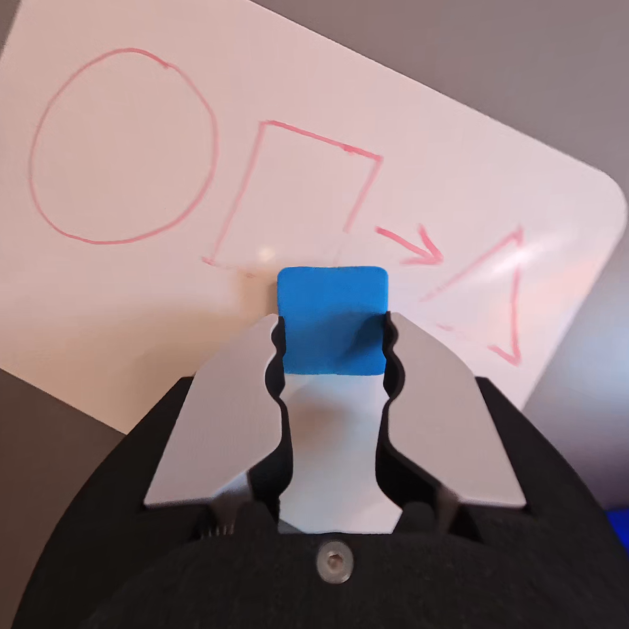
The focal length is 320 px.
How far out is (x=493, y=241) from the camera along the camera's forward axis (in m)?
0.158

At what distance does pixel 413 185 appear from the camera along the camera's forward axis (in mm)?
163

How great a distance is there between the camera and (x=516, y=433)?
0.070m

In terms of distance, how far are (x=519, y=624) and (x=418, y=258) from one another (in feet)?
0.475

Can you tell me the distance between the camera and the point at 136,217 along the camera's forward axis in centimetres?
18.1

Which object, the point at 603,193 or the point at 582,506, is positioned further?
the point at 603,193

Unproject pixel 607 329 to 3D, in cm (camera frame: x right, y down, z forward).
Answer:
(14.7, 0.8, 14.9)

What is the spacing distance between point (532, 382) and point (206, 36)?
24.2 cm

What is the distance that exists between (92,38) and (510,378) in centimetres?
27.9

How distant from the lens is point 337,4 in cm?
17.0

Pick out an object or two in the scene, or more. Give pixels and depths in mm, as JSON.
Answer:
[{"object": "blue eraser", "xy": [331, 320], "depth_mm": 143}, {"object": "circle", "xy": [124, 145], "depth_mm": 183}, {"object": "small arrow", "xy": [411, 246], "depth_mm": 163}, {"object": "white whiteboard", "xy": [325, 82], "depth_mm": 170}]

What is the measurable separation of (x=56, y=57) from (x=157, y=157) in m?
0.074

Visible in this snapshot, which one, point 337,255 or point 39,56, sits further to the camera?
point 39,56

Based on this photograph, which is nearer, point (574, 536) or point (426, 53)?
point (574, 536)

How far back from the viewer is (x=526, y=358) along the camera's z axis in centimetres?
15.4

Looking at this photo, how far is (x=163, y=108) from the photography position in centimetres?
18.0

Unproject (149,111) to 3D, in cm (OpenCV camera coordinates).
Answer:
(-8.5, -10.4, 18.1)

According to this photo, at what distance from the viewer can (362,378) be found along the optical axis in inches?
6.47
